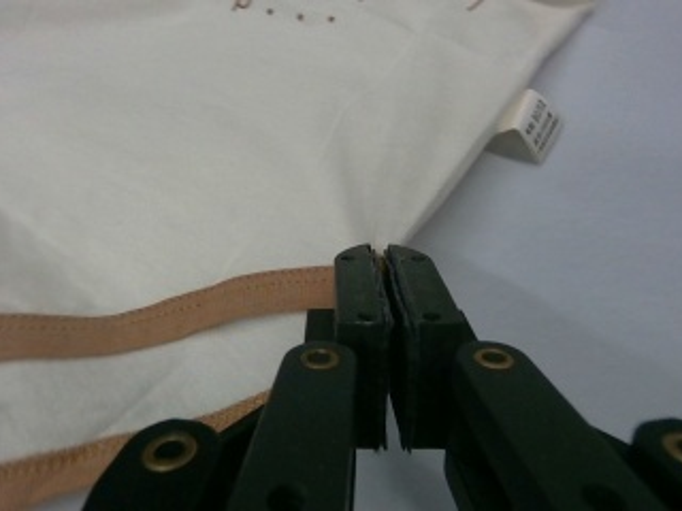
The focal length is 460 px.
Measure how much further back the spot at (469, 203) is relative to the spot at (493, 388). Tell me briefly.
=> 6.8 cm, approximately.
What's the z-distance of the spot at (457, 152) from the camera? Tell me briefly.
=> The camera is 12.8 cm from the spot at (457, 152).
Can you tell if the spot at (96, 175) is more than 37 cm away from the camera?
=> Nope
Is it the case that the spot at (325, 190) is closer to the camera than the spot at (427, 273)?
=> Nope
